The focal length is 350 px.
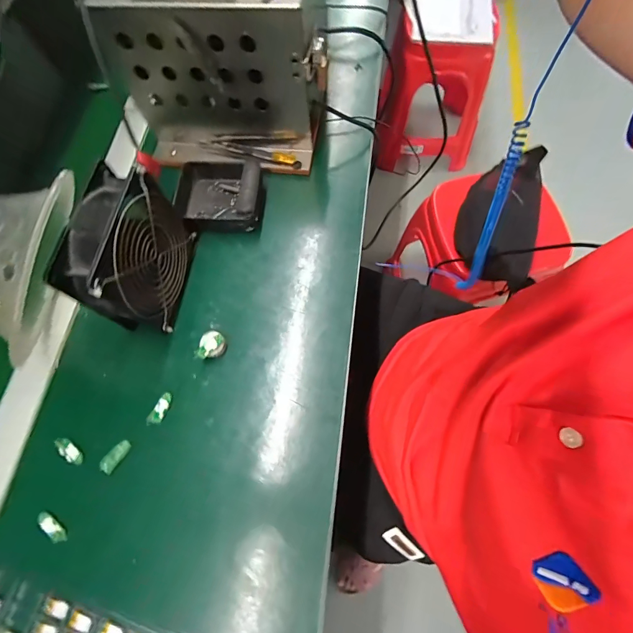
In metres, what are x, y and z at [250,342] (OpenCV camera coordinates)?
(-0.068, 0.027, 0.357)

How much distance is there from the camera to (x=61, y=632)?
27.7 centimetres

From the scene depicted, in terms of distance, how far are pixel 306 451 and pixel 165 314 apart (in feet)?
0.639

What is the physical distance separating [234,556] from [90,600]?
0.119m

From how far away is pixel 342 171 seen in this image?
1.443 feet

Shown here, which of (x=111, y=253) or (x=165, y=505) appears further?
(x=165, y=505)

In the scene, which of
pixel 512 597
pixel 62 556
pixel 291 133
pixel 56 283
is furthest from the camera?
pixel 291 133

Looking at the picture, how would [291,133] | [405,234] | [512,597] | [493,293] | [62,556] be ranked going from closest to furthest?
[512,597] → [62,556] → [291,133] → [493,293] → [405,234]

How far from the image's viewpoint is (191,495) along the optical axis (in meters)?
0.313

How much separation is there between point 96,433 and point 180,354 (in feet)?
0.347

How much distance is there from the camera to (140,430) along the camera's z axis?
33.2cm

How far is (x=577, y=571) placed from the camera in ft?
0.611

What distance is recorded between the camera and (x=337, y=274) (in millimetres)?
376

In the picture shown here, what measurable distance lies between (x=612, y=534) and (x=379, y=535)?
15.44 inches

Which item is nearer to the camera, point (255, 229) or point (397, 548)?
point (255, 229)

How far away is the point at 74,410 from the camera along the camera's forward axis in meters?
0.340

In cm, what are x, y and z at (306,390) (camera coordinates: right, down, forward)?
(-0.9, 7.2, 33.5)

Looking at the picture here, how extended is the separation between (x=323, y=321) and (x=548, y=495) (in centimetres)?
22.1

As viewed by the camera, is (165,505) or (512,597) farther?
(165,505)

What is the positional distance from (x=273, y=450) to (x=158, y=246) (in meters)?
0.221

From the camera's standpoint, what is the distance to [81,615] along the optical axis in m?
0.282

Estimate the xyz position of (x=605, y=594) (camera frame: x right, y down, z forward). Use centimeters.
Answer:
(14.5, 13.9, 17.3)

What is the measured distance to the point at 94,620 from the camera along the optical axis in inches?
11.02
